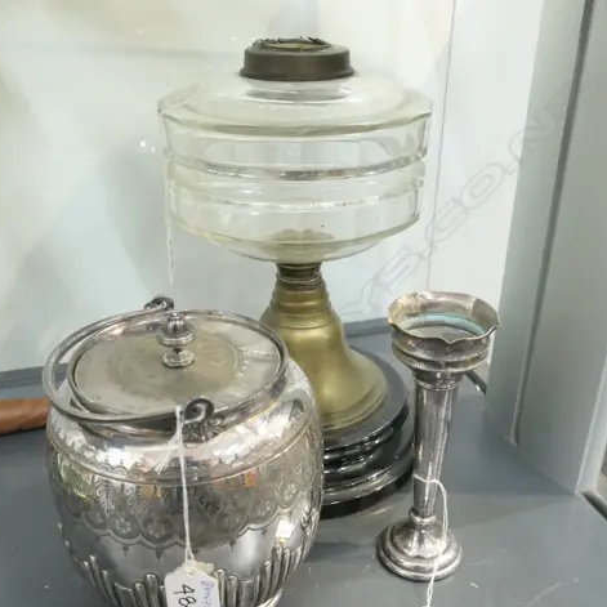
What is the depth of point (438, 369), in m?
0.462
